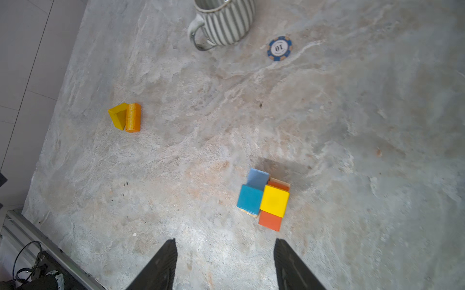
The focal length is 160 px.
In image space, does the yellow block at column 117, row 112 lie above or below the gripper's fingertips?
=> The yellow block at column 117, row 112 appears above the gripper's fingertips in the photo.
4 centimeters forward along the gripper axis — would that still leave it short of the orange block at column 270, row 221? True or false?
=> True.
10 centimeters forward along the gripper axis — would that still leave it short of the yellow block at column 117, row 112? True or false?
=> True.
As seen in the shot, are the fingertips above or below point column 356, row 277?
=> The fingertips appear above point column 356, row 277 in the shot.
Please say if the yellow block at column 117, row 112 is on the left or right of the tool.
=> Hmm, left.
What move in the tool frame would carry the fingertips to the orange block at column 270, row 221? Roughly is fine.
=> In the end effector's frame, the offset from the fingertips to the orange block at column 270, row 221 is 7 centimeters right, 9 centimeters down and 11 centimeters forward.
